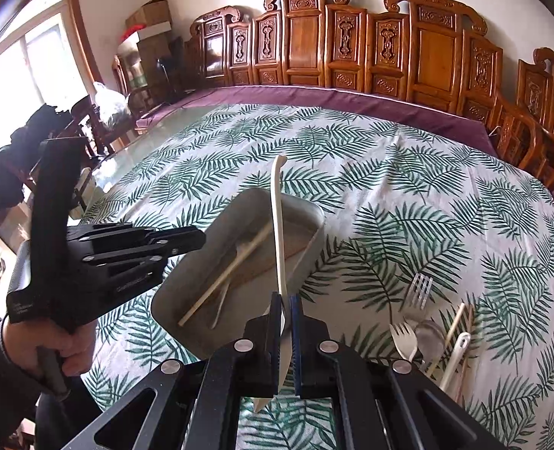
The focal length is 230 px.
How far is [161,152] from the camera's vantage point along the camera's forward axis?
0.59 meters

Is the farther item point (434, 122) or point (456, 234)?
point (434, 122)

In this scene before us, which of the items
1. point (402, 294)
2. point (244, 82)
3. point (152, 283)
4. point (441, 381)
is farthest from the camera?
point (244, 82)

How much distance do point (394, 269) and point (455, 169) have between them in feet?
0.98

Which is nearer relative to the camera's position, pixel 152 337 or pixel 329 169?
pixel 152 337

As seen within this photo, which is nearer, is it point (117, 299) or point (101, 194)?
point (117, 299)

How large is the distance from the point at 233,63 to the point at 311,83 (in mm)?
596

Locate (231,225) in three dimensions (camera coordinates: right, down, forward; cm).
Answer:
(-6.1, 0.0, 30.7)

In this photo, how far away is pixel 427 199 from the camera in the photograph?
1.060 ft

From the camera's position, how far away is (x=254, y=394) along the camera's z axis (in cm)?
6.4

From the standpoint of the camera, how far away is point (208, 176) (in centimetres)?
44.7

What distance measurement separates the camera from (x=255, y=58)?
1.22 metres

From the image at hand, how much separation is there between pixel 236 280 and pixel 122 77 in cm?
199.3

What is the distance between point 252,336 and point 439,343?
22.6cm

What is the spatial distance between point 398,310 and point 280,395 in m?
0.16

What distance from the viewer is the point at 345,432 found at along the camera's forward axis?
4.0cm

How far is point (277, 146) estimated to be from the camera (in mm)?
482

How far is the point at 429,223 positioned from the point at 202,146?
1.720ft

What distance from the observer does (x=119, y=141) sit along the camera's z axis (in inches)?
56.53

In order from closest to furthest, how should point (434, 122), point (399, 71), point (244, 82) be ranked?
point (434, 122)
point (399, 71)
point (244, 82)

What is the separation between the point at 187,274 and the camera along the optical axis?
0.26 m

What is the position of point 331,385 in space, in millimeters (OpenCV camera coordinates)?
(18, 52, 61)

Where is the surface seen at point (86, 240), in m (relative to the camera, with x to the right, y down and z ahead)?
(-0.153, 0.009, 0.142)
